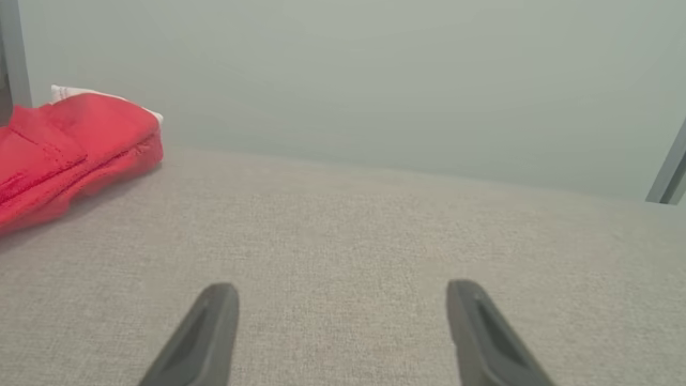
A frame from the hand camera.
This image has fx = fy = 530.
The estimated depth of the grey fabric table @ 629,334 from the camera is 29.1 centimeters.
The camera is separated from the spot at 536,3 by 68.8 centimeters.
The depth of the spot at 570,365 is 26.4 centimeters.
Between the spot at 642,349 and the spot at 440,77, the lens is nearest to the spot at 642,349.
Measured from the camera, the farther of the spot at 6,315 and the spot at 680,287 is the spot at 680,287.
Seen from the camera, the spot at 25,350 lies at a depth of 23.0 centimeters.
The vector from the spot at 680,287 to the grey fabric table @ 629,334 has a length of 8.6 centimeters.
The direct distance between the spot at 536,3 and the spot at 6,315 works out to 67.2 centimeters.
